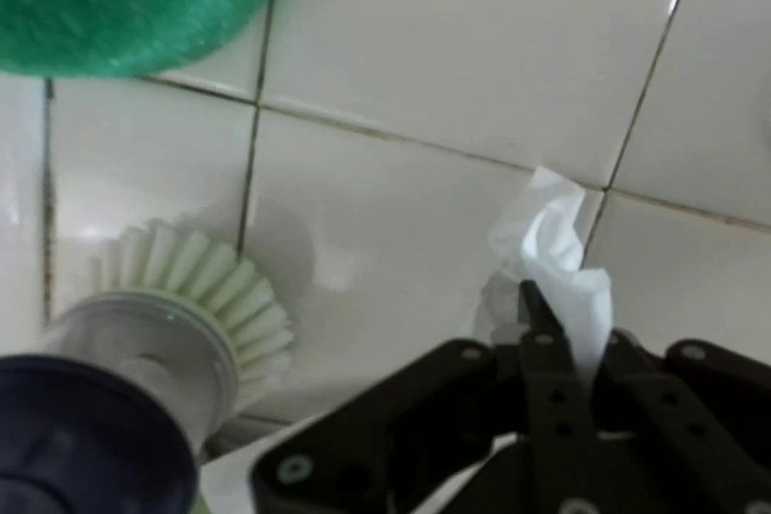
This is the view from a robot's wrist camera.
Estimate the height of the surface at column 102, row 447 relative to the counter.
77 millimetres

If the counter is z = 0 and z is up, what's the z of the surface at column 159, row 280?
17 millimetres

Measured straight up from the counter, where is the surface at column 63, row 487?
81 millimetres

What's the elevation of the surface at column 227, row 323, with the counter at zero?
20 millimetres

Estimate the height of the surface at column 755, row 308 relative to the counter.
0 millimetres

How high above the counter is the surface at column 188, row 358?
32 millimetres

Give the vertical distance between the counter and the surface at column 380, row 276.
0 millimetres

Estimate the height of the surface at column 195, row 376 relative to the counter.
34 millimetres

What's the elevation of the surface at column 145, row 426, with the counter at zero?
72 millimetres

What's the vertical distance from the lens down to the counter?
163 millimetres

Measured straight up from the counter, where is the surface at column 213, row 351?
30 millimetres

